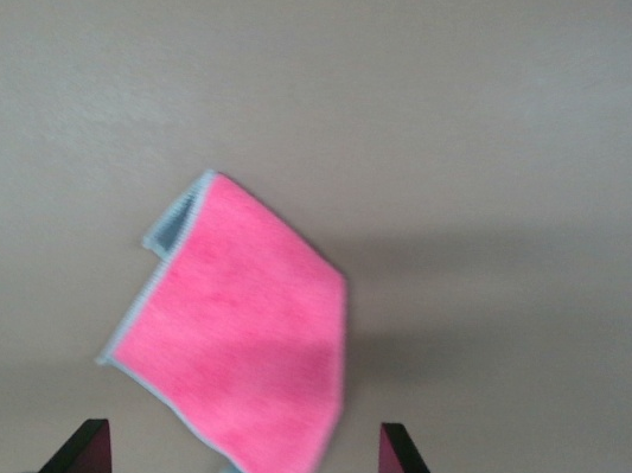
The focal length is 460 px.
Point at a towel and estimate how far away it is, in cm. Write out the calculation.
Location: (232, 333)
Edge pixels: (158, 267), (332, 431)
Size in pixels = sqrt((332 - 158)^2 + (431 - 267)^2) = 239 px
Real size ≈ 16.4 cm
Distance = focal length * real size / size in pixels = 460 * 16.4 / 239 = 31.6 cm
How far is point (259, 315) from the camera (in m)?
0.313
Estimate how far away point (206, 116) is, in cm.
29.6
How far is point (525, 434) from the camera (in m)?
0.336
